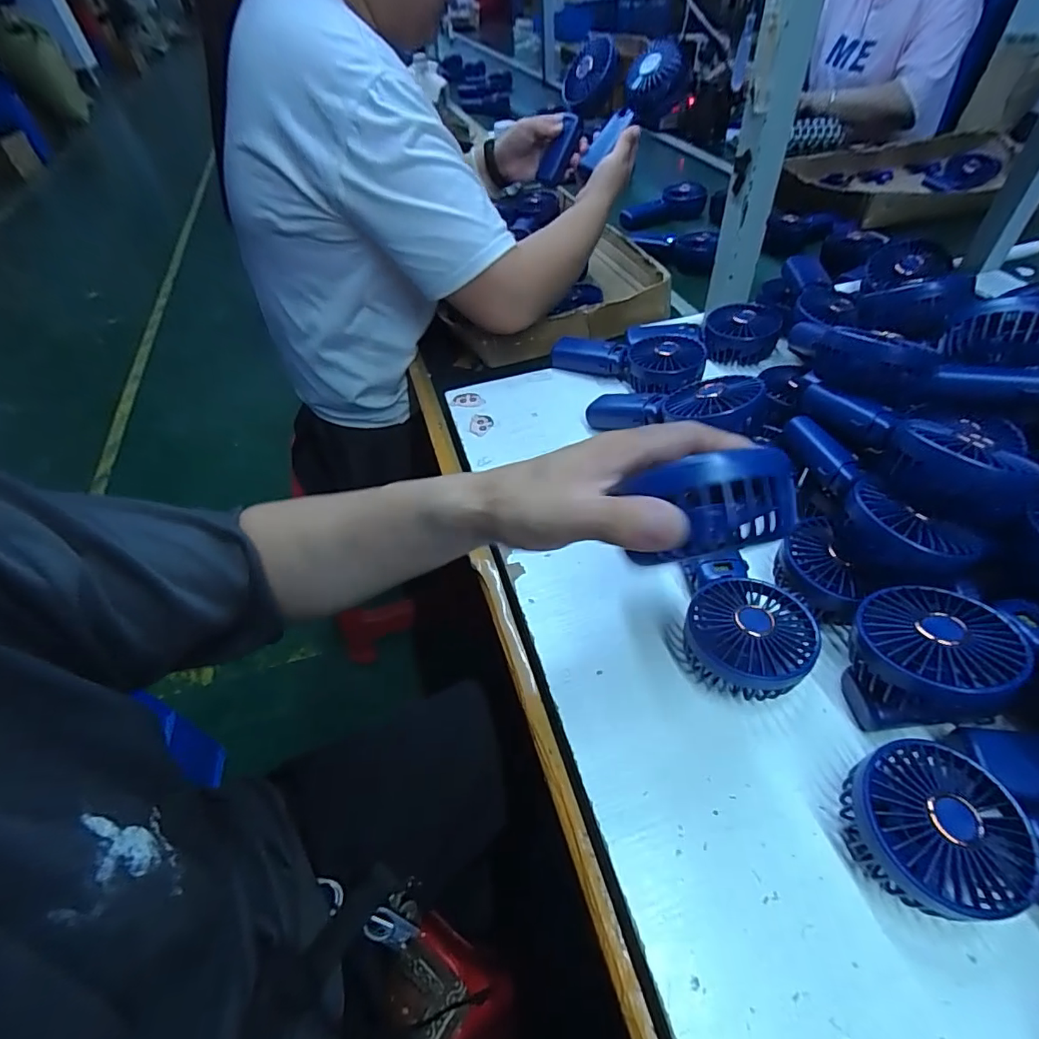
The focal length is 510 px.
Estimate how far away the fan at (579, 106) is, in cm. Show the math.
Edges: (605, 36), (554, 186)
Physical size ≈ 23.0 cm
Size in the image = √((605 - 554)² + (186 - 36)²) = 158 px
Distance from the camera = focal length · physical size / size in the image = 510 · 23.0 / 158 = 74.2 cm
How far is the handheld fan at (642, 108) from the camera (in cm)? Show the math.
Edges: (663, 39), (592, 172)
Physical size ≈ 20.4 cm
Size in the image = √((663 - 592)² + (172 - 39)²) = 151 px
Distance from the camera = focal length · physical size / size in the image = 510 · 20.4 / 151 = 68.9 cm
